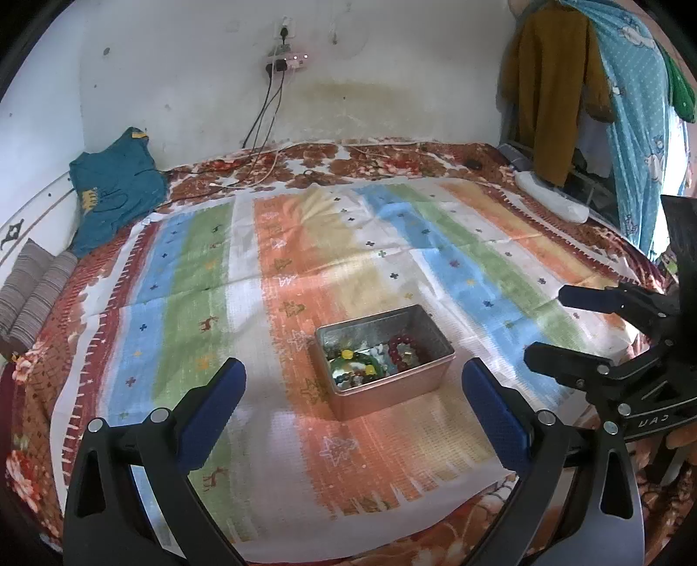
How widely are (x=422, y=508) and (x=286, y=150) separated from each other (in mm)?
1146

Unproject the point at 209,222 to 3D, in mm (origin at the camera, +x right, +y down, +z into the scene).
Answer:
(-377, -170, 615)

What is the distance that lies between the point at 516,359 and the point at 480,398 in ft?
1.062

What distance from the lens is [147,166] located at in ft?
2.425

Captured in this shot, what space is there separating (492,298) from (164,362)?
0.561 metres

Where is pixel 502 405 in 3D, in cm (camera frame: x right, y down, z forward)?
(5.0, 4.0, 7.4)

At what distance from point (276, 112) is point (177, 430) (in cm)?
115.5

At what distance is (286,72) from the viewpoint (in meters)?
0.786

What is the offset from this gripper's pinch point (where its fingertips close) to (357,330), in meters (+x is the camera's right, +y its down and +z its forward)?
(0.005, 0.018, 0.197)

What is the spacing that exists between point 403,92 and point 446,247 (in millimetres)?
883

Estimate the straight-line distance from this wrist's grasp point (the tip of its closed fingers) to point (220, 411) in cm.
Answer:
6.9

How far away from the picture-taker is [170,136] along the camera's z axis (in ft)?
2.595

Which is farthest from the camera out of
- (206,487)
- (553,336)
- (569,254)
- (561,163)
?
(561,163)

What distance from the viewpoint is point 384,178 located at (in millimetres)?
903

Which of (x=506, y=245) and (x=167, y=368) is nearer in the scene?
(x=167, y=368)

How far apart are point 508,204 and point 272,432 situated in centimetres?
101.2

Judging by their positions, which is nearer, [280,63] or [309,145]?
[280,63]

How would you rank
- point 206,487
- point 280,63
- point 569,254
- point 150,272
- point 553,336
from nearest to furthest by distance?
point 206,487 < point 553,336 < point 150,272 < point 569,254 < point 280,63

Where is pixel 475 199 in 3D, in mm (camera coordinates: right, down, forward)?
(431, -310, 838)

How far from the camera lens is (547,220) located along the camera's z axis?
31.12 inches

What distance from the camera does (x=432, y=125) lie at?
1.096 metres

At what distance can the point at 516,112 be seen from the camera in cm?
102.3

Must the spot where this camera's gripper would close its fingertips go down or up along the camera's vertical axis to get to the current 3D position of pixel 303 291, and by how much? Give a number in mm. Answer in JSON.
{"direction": "up", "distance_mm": 27}

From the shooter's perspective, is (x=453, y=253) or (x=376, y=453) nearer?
(x=376, y=453)

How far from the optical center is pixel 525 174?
0.970 m

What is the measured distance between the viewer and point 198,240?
0.548 m

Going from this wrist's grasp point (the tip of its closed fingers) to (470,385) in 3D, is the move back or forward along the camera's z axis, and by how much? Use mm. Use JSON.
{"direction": "back", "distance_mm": 30}
